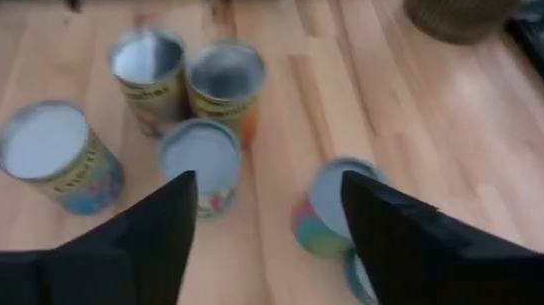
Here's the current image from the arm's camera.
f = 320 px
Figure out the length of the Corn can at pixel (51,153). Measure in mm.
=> 112 millimeters
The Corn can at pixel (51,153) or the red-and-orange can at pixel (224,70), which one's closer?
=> the Corn can
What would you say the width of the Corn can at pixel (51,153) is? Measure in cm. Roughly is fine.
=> 6 centimeters
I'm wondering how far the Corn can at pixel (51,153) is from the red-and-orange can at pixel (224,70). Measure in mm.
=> 149 millimeters
